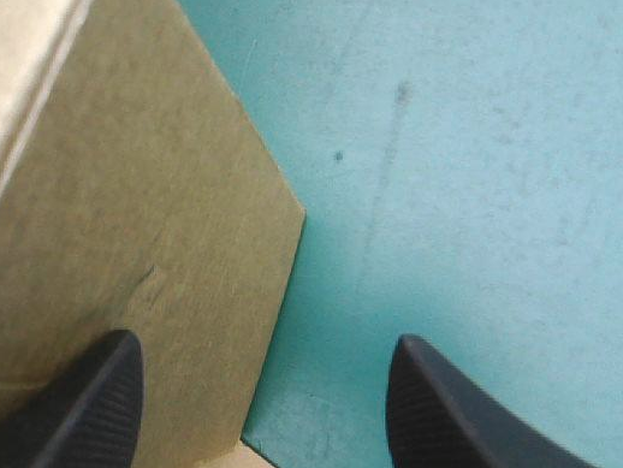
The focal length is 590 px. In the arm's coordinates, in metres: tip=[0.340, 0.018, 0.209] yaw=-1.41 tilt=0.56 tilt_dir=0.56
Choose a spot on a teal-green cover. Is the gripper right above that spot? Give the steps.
Teal-green cover: at (451, 138)
Spot straight below the gripper: (332, 343)
Offset right in the image ≈ 0.049 m
Offset up in the image ≈ 0.085 m
Image right, in the arm's axes = (cos(yaw), sin(yaw)) = (cos(-1.41), sin(-1.41)) = (0.160, -0.987)
Image up, in the arm's axes = (-sin(yaw), cos(yaw)) = (0.987, 0.160)
Move = offset right × image right + offset up × image up = 0.049 × (0.160, -0.987) + 0.085 × (0.987, 0.160) = (0.092, -0.035) m
Goal = tip + move = (0.340, 0.018) + (0.092, -0.035) = (0.432, -0.017) m
Length of the move = √(0.092² + (-0.035)²) = 0.098 m
Lined up (within 0.02 m)? 0.098 ≥ 0.02, so no
